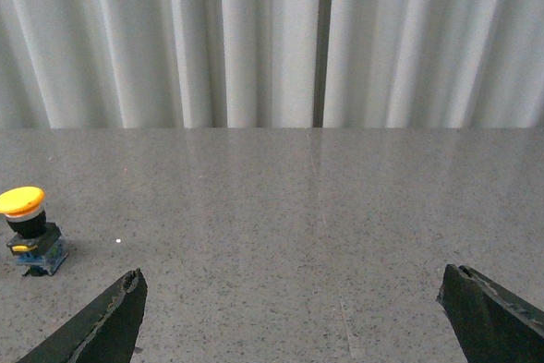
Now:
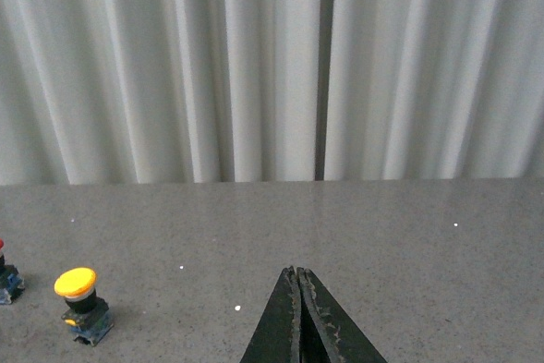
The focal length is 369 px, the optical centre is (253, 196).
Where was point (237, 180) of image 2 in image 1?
[230, 126]
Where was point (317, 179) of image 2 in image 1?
[315, 126]
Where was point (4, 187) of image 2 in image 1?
out of view
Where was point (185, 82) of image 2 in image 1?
[173, 13]
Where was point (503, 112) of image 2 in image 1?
[519, 53]
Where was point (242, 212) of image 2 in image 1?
[233, 153]
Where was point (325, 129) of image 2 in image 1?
[325, 71]
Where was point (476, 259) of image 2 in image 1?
[487, 197]
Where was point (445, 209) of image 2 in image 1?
[453, 153]
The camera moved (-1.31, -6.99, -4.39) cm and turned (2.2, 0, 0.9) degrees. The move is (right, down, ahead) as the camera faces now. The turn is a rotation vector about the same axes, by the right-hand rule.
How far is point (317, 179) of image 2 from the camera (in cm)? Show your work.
Same point in image 1: (315, 126)
Lens distortion: small
Corrected for the turn = (315, 126) rotated by (-2.2, 0, -0.9) degrees = (314, 140)
Disparity in y = 140 - 179 = -39 px
Pixels from centre = 140 - 196 = -56 px
Depth = (focal length * move down - pixels from centre * move ahead) / disparity = (369 * (-6.99) - (-56) * (-4.39)) / (-39) = (-2579.31 - 245.84) / (-39) = -2825.15 / (-39) = 72.4 cm
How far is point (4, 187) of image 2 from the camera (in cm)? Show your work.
Same point in image 1: out of view, so can't triangulate
Depth by eye ≈ 72.4 cm
